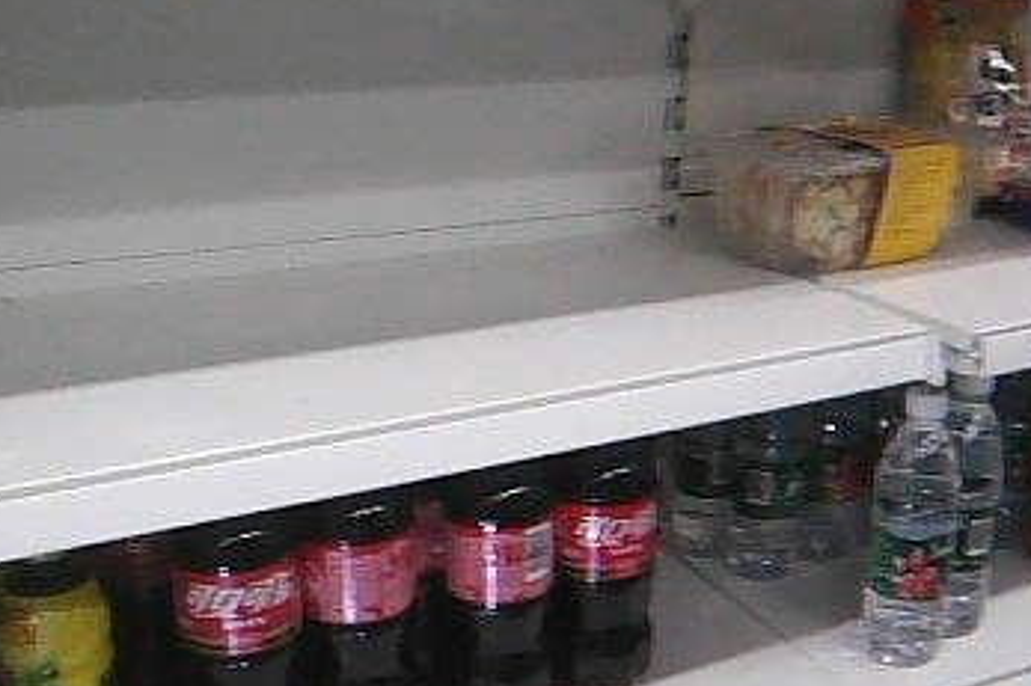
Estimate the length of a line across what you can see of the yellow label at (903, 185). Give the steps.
Real size ≈ 10.4 cm
Edges: (884, 123), (924, 253)
Apparent size = √((924 − 884)² + (253 − 123)²) = 136 px
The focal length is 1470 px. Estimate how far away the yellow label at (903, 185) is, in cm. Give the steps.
Depth = focal length × real size / apparent size = 1470 × 10.4 / 136 = 112.4 cm
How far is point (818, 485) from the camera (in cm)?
126.8
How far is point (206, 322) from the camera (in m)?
0.94
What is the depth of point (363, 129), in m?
1.08
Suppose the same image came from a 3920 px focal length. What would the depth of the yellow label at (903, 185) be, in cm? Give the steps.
Depth = focal length × real size / apparent size = 3920 × 10.4 / 136 = 299.8 cm
